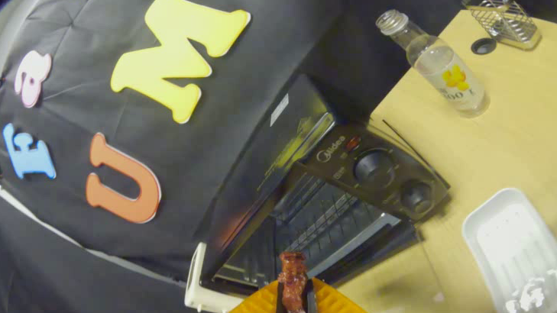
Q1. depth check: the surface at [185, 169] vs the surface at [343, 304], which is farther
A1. surface at [185, 169]

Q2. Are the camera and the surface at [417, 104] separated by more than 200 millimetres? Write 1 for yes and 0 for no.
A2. 1

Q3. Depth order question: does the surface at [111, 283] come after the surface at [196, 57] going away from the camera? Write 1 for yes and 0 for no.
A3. 1

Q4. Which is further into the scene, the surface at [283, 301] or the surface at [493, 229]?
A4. surface at [493, 229]

